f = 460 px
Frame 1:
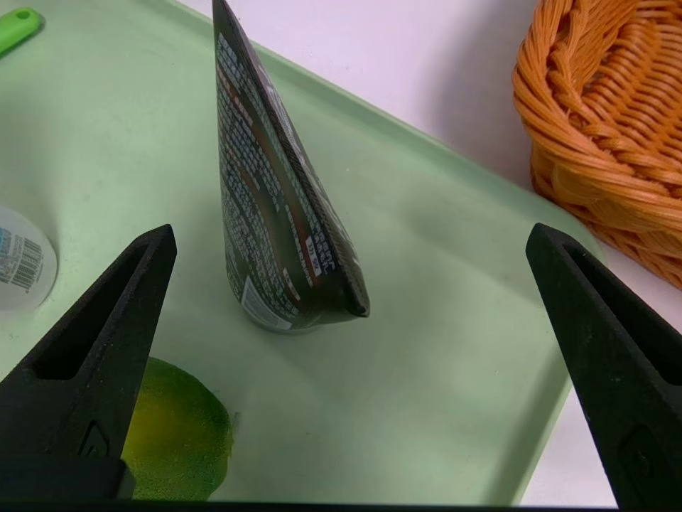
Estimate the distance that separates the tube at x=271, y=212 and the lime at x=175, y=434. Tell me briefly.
That's roughly 7.7 centimeters.
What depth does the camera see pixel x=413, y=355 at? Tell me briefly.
Estimated at 20.1 centimeters.
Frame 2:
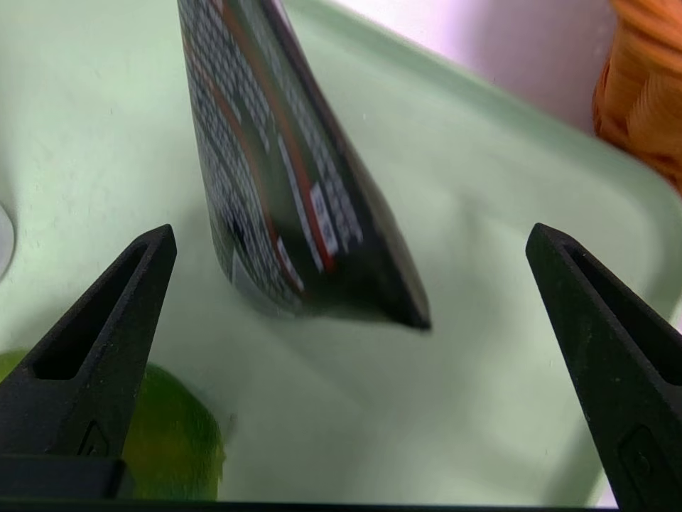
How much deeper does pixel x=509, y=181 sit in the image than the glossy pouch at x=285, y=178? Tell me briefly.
11.6 centimeters behind.
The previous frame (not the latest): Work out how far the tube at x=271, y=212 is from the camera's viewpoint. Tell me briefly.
The depth is 11.0 centimeters.
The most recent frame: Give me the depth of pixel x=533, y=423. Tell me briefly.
Pixel x=533, y=423 sits about 15.9 centimeters away.
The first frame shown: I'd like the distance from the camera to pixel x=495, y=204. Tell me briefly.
It's 22.3 centimeters away.
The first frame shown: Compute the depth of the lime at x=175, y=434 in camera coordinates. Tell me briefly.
The lime at x=175, y=434 sits about 13.6 centimeters away.
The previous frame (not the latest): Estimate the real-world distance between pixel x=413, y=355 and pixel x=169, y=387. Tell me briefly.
My estimate is 10.3 centimeters.
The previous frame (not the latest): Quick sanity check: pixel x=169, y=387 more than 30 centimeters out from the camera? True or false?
False.
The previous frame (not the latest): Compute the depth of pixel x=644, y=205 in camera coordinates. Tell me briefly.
Maybe 13.8 centimeters.
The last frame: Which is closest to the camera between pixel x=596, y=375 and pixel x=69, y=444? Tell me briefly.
Pretty sure it's pixel x=69, y=444.
